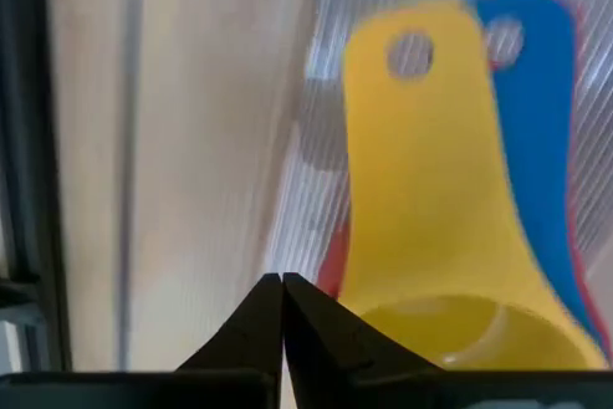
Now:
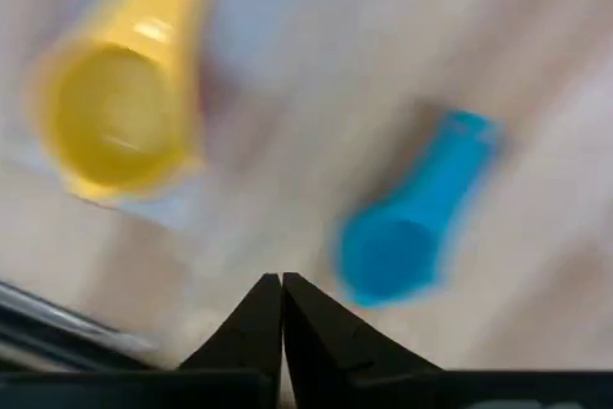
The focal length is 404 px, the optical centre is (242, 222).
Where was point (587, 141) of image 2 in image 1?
out of view
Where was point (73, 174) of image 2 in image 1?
out of view
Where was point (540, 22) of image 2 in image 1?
out of view
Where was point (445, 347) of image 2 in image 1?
out of view
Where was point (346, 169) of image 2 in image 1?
out of view
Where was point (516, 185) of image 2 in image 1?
out of view
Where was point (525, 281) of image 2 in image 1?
out of view
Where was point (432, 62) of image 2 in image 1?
out of view
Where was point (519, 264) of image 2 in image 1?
out of view
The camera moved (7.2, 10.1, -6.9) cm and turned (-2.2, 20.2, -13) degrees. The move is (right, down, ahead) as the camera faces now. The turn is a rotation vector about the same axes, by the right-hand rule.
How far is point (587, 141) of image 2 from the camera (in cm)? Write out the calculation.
Match in image 1: out of view, so can't triangulate
Depth by eye ≈ 26.1 cm
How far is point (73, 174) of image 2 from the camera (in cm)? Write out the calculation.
Match in image 1: out of view, so can't triangulate
Depth by eye ≈ 20.8 cm
